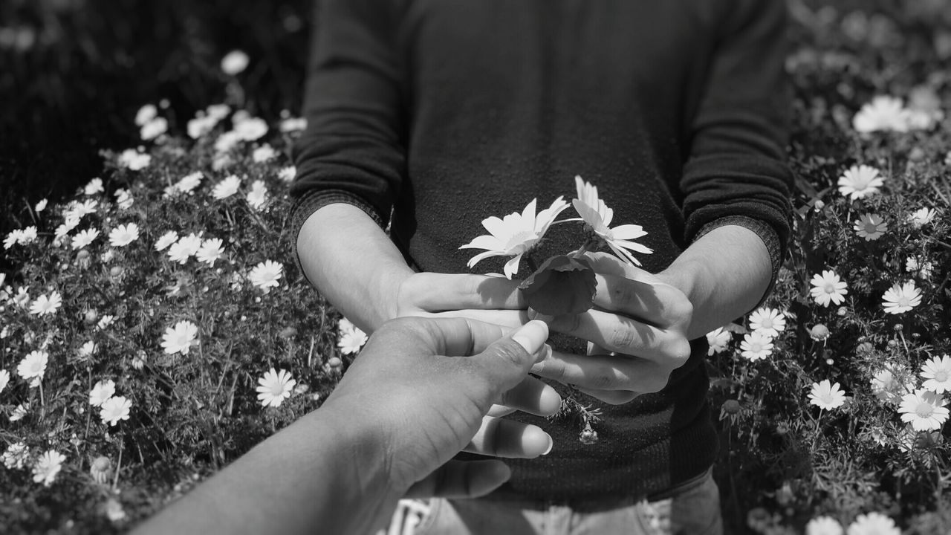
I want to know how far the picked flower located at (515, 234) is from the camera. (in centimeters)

93.3 centimeters

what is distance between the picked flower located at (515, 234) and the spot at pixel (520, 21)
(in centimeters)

34.2 centimeters

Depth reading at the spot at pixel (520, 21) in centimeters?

121.1 centimeters

